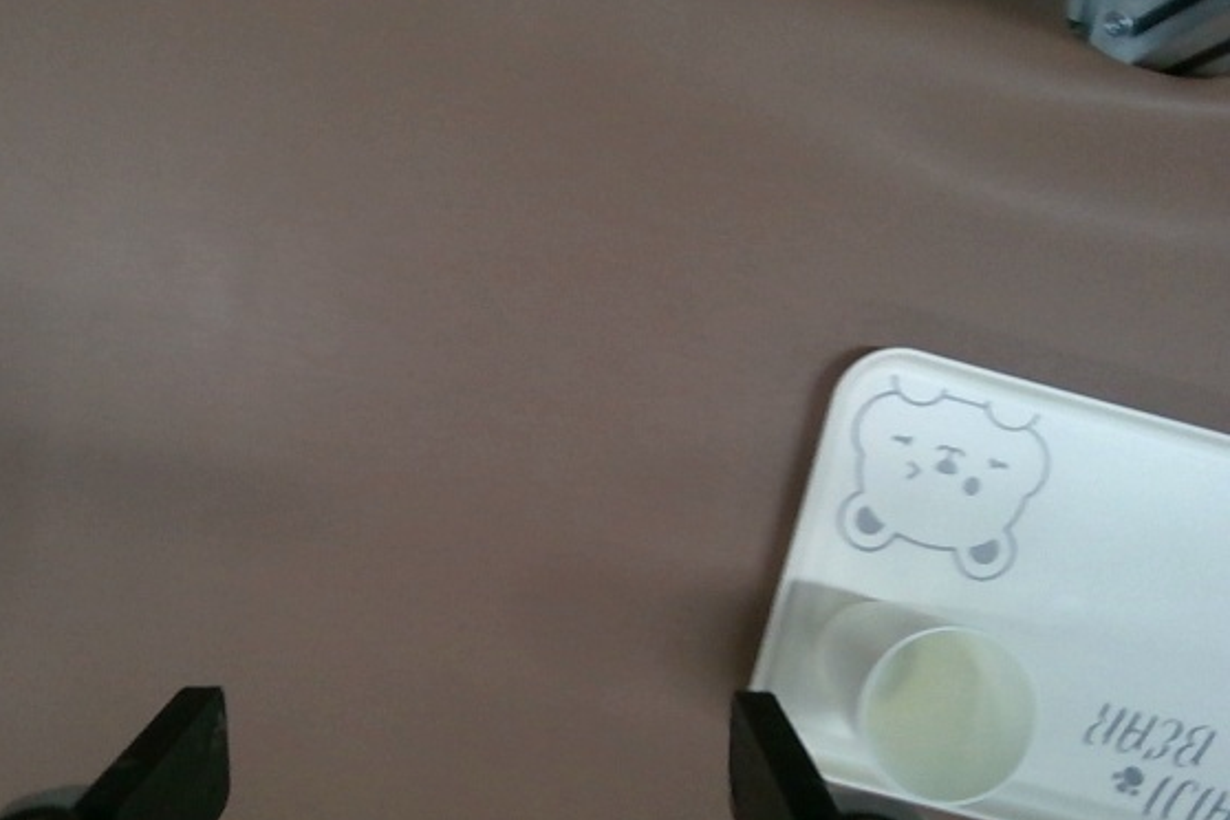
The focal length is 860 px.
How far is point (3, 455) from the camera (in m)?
0.43
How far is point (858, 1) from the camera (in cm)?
42.7
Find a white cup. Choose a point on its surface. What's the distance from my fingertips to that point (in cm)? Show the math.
Where the fingertips would meet: at (478, 736), depth ≈ 16.4 cm
White cup: at (962, 713), depth ≈ 39.4 cm
Ahead = object depth - fingertip depth = 39.4 - 16.4 = 23.0 cm
Right of the fingertips ≈ 21.0 cm
Down from the fingertips ≈ 7.7 cm
Distance = √(ahead² + right² + down²) = √(23.0² + 21.0² + 7.7²) = 32.1 cm
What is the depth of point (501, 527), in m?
0.43
